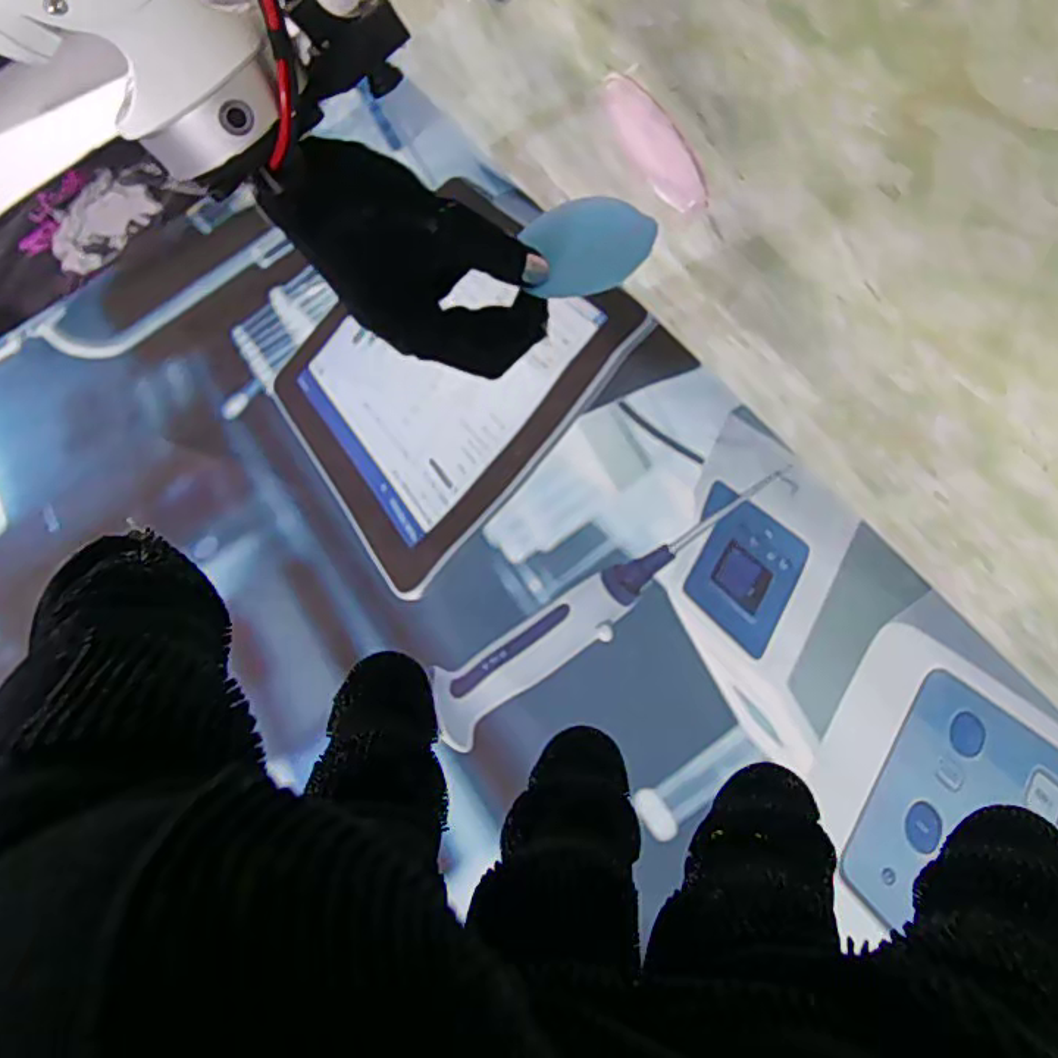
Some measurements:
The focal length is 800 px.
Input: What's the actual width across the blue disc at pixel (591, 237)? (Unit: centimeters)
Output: Around 6.0 cm, I'd say.
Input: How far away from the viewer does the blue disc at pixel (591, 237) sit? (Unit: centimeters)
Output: Somewhere near 39.8 cm.
